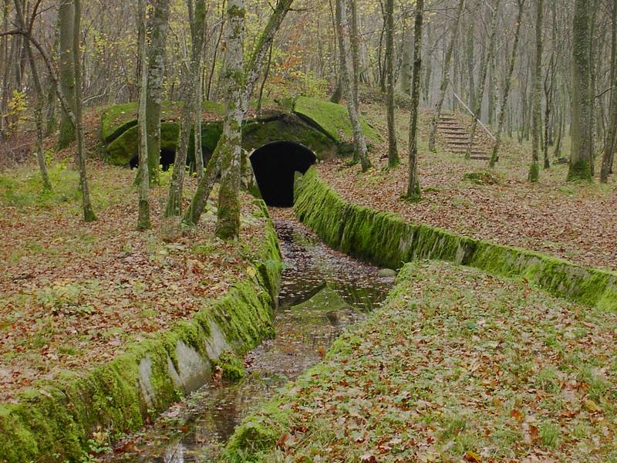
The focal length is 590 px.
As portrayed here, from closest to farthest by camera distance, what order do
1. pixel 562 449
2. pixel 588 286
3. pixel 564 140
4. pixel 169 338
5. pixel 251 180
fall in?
pixel 562 449 < pixel 169 338 < pixel 588 286 < pixel 251 180 < pixel 564 140

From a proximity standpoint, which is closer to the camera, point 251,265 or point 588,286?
point 588,286

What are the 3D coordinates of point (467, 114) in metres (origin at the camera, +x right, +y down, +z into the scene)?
(11.16, -8.19, 41.62)

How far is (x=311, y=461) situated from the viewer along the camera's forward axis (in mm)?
5062

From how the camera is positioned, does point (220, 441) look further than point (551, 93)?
No

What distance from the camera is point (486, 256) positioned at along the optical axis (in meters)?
12.6

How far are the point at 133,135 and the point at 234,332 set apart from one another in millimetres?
16829

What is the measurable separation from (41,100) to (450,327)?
13.4 m

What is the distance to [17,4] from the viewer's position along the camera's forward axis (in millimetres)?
15172

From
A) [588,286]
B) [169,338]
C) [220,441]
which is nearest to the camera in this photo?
[220,441]

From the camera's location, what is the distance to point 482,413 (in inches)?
224

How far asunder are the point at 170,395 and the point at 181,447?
1244mm

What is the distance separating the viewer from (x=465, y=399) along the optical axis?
605cm

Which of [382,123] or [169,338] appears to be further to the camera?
[382,123]

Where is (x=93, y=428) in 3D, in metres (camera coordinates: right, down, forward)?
(-2.24, 2.06, 6.21)

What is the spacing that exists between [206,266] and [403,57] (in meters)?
33.5

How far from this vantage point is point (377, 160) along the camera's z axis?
82.9 feet

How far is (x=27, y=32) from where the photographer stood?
14.2 m

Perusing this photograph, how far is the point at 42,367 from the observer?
6348mm

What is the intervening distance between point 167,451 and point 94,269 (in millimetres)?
4698

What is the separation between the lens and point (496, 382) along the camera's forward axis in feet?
21.2

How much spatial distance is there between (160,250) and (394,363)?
5910mm

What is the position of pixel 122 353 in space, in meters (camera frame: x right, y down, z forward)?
(-2.24, 1.46, 7.14)
